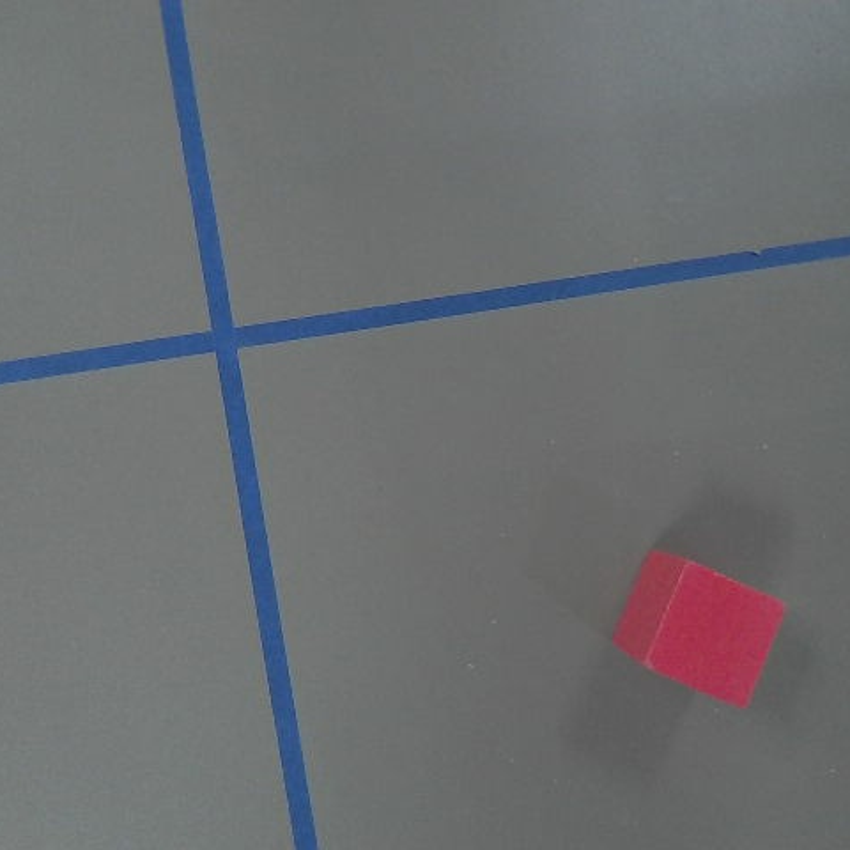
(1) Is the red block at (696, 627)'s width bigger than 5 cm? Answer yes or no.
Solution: Yes
